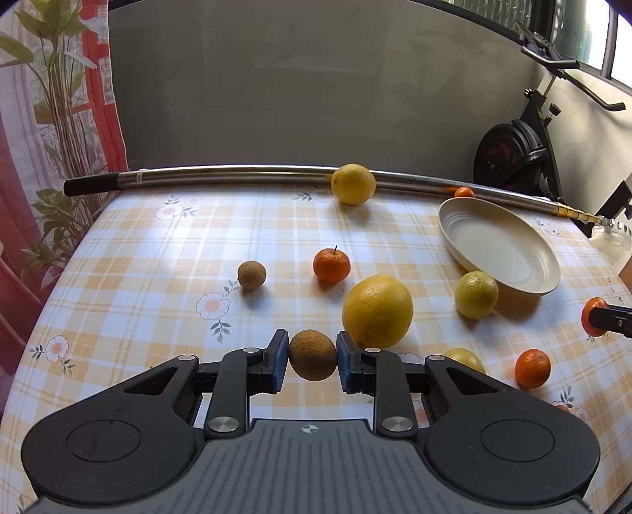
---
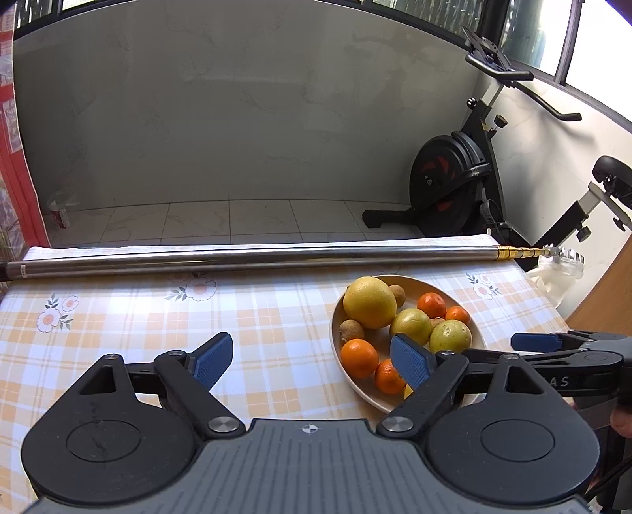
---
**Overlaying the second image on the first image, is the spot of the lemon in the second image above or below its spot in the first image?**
below

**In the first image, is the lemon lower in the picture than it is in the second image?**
no

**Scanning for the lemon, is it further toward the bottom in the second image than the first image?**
yes

